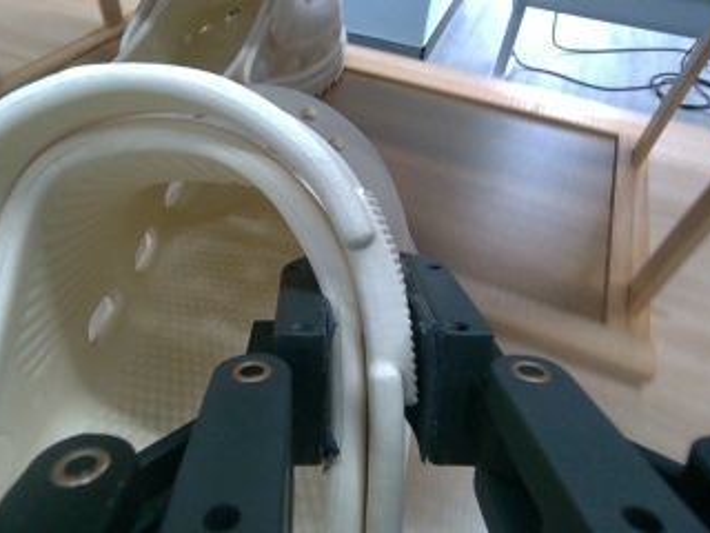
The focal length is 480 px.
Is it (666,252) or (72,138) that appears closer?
(72,138)

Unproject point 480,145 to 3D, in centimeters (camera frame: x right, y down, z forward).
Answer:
(8.7, -8.5, 34.4)

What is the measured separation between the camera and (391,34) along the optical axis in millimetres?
1693

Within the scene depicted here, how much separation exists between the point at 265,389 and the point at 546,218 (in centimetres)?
26.9

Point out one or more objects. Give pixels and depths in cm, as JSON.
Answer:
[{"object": "cream clog", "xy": [129, 278], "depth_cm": 16.4}]

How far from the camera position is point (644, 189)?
318 mm

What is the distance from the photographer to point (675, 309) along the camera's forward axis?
263 mm

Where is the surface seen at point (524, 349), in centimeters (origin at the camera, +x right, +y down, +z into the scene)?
(8.2, 4.0, 23.9)

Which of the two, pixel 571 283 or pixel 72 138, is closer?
pixel 72 138

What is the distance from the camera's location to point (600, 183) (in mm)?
325

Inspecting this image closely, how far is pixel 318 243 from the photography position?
8.5 cm

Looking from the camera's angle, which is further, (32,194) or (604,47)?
(604,47)

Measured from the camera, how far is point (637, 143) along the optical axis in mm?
341

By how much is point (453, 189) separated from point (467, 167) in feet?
0.088

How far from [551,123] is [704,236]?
0.622 feet

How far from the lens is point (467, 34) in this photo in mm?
1937

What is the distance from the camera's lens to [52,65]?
0.371m

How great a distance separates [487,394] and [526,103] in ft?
1.185
